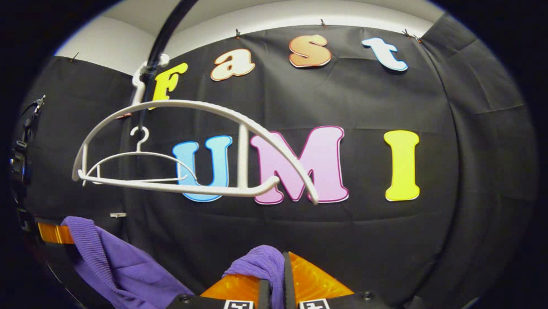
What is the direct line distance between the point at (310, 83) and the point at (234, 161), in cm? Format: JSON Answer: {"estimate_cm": 46.1}
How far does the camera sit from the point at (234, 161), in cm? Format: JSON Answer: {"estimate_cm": 65.7}
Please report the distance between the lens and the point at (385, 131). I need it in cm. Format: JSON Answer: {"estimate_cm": 55.1}
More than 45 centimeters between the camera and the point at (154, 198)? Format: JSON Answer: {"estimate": true}
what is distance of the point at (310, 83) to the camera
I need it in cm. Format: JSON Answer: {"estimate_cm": 64.7}
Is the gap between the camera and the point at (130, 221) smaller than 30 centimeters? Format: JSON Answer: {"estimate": false}
